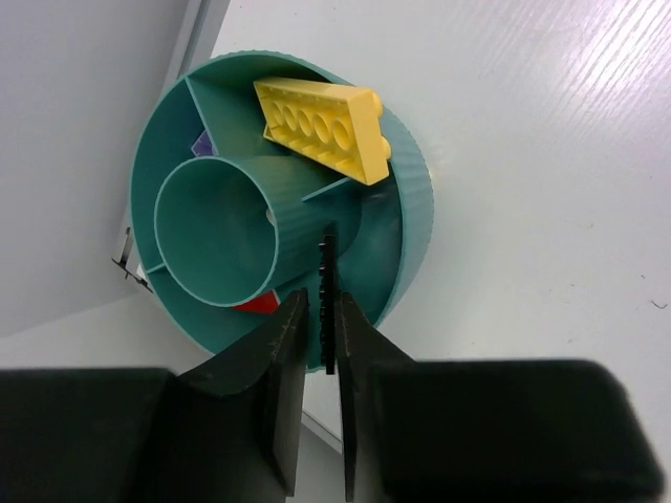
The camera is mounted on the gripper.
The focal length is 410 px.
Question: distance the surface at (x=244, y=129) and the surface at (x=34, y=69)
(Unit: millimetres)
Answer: Approximately 166 mm.

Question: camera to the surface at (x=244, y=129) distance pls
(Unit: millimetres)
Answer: Its depth is about 211 mm.

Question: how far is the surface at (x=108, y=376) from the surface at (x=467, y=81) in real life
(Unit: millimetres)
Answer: About 238 mm apart.

